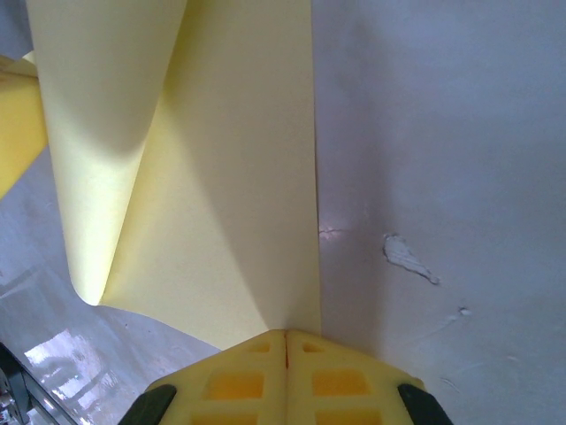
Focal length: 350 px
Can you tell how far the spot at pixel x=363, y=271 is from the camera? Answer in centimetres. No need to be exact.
The depth is 7 centimetres.
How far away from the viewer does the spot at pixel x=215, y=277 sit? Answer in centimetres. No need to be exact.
Its depth is about 10 centimetres.
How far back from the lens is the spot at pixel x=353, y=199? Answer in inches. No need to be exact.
About 3 inches.
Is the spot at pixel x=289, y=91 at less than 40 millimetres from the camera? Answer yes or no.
No.
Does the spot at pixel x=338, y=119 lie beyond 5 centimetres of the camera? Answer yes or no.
Yes.
